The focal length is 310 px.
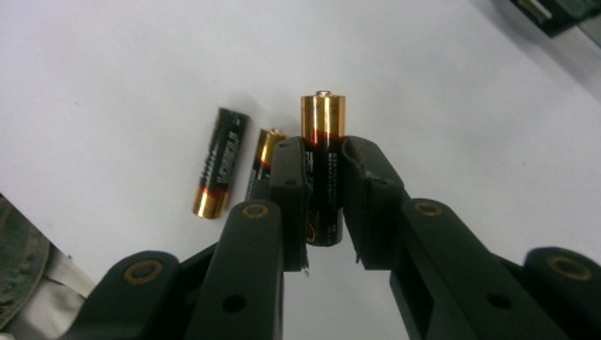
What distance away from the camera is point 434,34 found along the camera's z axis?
0.128 metres

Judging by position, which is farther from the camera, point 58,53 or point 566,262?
point 58,53

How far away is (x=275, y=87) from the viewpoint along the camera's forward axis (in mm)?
139

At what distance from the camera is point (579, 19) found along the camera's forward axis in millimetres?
102

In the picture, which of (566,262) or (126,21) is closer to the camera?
(566,262)

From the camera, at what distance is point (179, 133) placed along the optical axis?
0.148 meters

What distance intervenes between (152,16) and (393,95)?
0.116 m

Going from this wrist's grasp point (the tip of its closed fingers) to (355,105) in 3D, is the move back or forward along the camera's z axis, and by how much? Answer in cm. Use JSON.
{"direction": "forward", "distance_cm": 2.3}

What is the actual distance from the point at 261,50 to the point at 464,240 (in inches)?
4.46

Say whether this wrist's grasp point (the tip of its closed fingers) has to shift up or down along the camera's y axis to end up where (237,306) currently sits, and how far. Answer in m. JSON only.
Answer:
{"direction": "down", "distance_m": 0.016}

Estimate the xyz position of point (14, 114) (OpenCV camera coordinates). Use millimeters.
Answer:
(-149, -29, 160)

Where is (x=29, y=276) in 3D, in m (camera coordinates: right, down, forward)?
(-0.153, 0.061, 0.173)

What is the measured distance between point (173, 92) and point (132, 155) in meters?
0.038

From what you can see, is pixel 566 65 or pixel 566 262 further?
pixel 566 65

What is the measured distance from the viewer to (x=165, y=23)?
0.142 meters

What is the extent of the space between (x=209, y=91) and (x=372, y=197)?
0.100 m

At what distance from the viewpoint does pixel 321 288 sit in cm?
14.9

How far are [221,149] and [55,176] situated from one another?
0.330ft

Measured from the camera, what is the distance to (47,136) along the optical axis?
159mm

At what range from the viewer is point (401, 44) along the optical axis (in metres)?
0.130

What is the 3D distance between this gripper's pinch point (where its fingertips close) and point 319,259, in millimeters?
51

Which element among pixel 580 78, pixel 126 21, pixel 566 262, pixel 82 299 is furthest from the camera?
pixel 82 299

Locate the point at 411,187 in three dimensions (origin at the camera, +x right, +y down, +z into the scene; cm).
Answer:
(5.0, 0.8, 13.7)

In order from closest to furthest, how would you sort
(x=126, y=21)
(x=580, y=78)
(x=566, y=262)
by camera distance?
(x=566, y=262) → (x=580, y=78) → (x=126, y=21)

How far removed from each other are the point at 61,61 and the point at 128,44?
0.123 ft

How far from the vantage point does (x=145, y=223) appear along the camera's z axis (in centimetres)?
15.8

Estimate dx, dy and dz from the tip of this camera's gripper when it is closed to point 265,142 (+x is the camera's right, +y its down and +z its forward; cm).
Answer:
(-2.3, -1.8, 1.8)
